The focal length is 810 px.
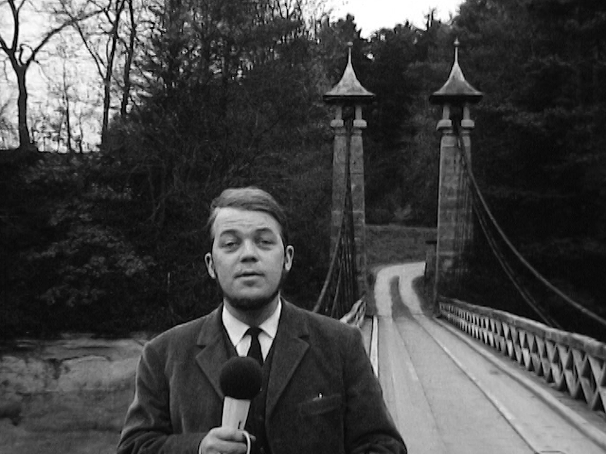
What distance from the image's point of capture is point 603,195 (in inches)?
544

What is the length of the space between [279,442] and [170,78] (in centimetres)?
1153

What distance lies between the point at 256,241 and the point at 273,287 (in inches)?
3.1

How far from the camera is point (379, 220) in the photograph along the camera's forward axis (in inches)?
1235

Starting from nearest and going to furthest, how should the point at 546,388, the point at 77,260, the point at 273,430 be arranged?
the point at 273,430, the point at 546,388, the point at 77,260

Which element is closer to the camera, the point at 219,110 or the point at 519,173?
the point at 219,110

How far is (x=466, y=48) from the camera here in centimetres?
2297

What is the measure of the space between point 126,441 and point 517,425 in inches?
130

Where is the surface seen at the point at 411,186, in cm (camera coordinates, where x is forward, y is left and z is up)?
(3084, -411, 155)

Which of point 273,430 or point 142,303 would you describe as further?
point 142,303

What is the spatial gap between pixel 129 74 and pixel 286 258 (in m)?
11.8

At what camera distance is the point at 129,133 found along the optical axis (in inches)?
493

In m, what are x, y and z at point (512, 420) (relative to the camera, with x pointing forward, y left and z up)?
(4.33, -1.12, -1.03)

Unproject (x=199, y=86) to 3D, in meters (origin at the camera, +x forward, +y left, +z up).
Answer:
(12.45, 1.59, 2.16)

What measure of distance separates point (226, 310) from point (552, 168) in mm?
14551

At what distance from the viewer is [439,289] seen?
13625 mm

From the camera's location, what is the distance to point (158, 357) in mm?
1294

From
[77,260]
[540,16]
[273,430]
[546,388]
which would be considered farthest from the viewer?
[540,16]

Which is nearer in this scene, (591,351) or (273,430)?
(273,430)

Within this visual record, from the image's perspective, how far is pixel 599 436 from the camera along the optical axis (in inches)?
147

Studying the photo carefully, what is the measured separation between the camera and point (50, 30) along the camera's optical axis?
44.9 feet

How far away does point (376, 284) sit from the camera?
20.6 metres

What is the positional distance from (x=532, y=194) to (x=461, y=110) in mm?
2755
